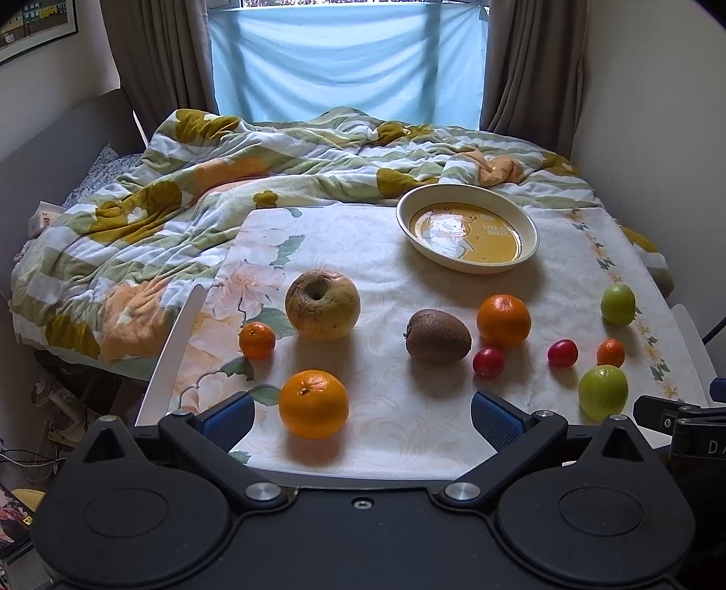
What is the distance between the spot at (129, 239) and the spot at (264, 88), measured point to point in centimetres? Roughly is fine. Say it as you would aloud.
one hundred four centimetres
What is the distance between the spot at (466, 100) and the spot at (155, 82), measured point to point in centimetres? Roughly is fine. Say it as you would aloud.
one hundred forty-six centimetres
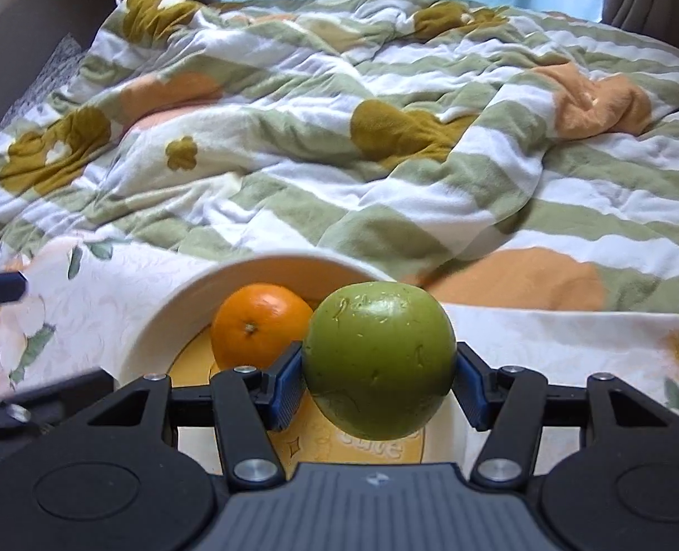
What is the distance between the spot at (492, 282) and the spot at (408, 160), measured point to point in centimetres? Roughly is fine. Say it as you would aloud.
twenty centimetres
What is the distance between the spot at (568, 550) and the spot at (232, 361), measured point to point in centimetres? Roughly is fine. Say it as you would aloud.
eighteen centimetres
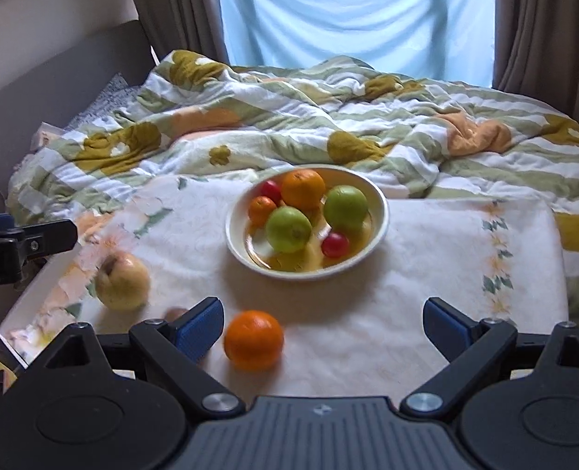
What is the distance between the spot at (166, 278) and the spot at (184, 119), measured point to point in centimetres? Roughly is fine. Say it as you would aloud.
seventy-seven centimetres
What is the distance between the spot at (508, 41) and the spot at (264, 128), measured point to point in centimetres? Roughly is fine. Say it as you would aloud.
one hundred one centimetres
